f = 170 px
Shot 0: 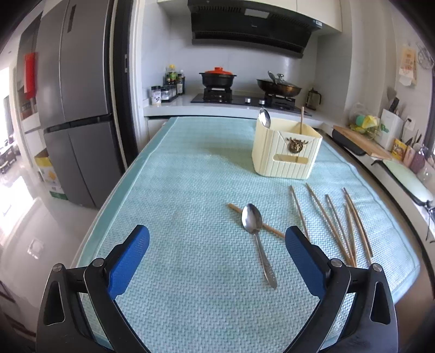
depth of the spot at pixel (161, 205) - 324 millimetres.
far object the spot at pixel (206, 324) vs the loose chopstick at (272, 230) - The loose chopstick at (272, 230).
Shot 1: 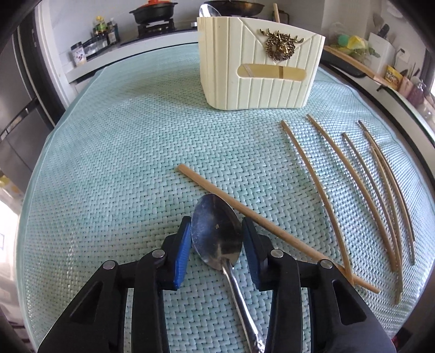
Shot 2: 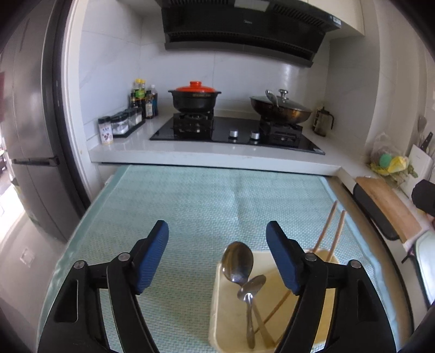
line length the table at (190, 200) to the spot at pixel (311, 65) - 1150 millimetres.
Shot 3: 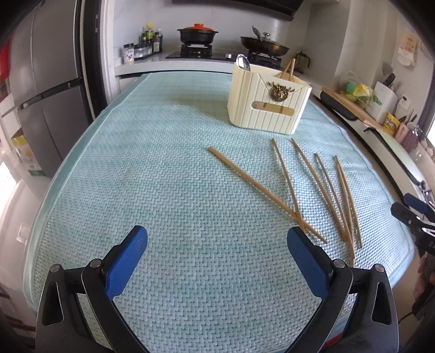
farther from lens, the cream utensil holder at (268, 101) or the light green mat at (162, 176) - The cream utensil holder.
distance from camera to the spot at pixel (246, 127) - 348 millimetres.
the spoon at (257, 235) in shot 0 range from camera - 274 millimetres.
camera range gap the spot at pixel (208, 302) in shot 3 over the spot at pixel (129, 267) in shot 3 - 53 millimetres.
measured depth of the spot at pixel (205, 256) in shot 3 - 165 millimetres.
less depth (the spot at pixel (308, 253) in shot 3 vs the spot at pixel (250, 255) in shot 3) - The spot at pixel (308, 253) in shot 3.
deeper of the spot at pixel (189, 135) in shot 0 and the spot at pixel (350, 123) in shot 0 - The spot at pixel (350, 123) in shot 0.
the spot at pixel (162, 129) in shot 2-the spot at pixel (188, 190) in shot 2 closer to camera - The spot at pixel (188, 190) in shot 2.
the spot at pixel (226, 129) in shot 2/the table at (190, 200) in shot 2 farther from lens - The spot at pixel (226, 129) in shot 2.
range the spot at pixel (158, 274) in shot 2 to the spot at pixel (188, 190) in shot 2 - 254 millimetres.
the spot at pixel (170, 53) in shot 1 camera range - 410 millimetres.
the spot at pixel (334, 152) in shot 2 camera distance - 689 millimetres.
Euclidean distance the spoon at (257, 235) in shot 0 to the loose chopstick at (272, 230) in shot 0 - 31 millimetres.
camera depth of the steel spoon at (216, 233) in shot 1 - 108 millimetres.
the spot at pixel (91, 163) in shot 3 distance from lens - 235 millimetres.
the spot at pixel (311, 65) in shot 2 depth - 800 millimetres.
